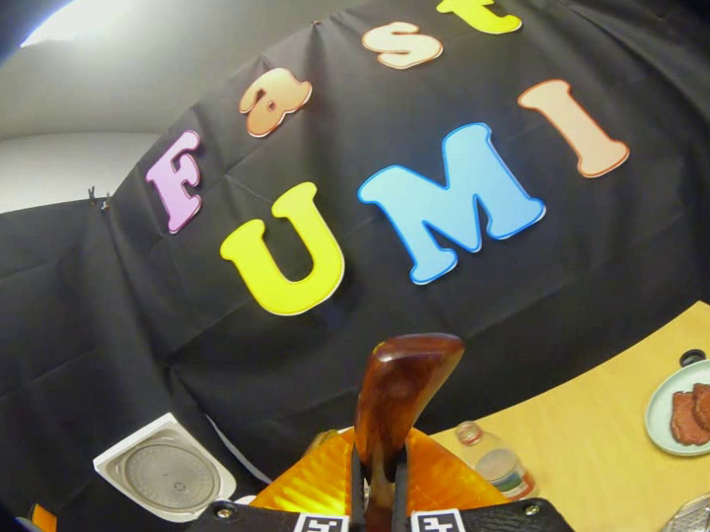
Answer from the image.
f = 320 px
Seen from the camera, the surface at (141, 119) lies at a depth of 2268mm.
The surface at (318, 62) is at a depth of 768mm.
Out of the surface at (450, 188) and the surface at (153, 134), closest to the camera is the surface at (450, 188).
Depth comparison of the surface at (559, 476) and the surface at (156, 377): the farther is the surface at (156, 377).
